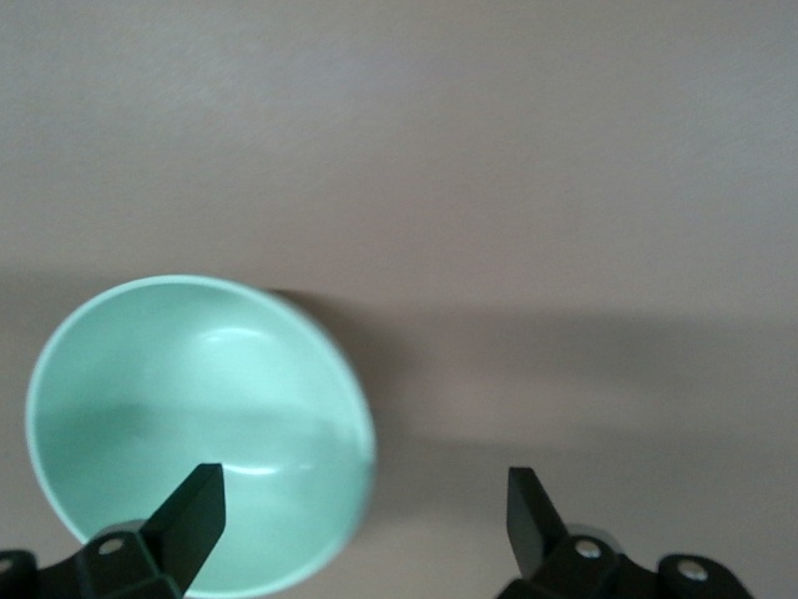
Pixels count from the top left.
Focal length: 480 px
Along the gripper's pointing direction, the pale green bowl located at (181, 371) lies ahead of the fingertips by 6.5 centimetres.
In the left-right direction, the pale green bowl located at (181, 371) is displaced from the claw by 9.2 centimetres left.
